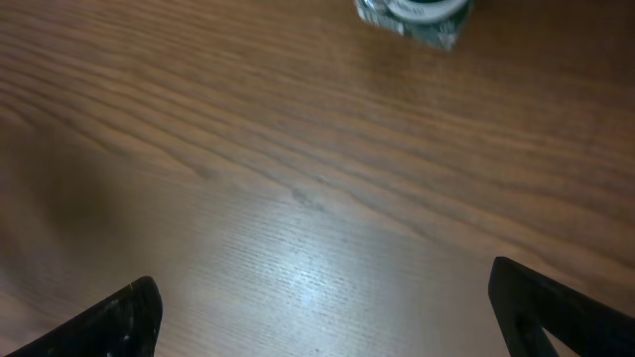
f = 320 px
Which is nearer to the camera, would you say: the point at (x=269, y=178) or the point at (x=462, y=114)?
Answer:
the point at (x=462, y=114)
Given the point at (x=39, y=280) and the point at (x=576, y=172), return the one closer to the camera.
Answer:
the point at (x=576, y=172)
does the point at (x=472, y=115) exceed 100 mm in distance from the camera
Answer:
yes
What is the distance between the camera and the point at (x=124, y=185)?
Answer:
276 mm
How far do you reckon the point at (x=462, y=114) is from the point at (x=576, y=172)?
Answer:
81 mm
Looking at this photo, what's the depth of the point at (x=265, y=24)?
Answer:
231 mm
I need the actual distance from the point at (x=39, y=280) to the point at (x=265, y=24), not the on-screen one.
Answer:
327 mm
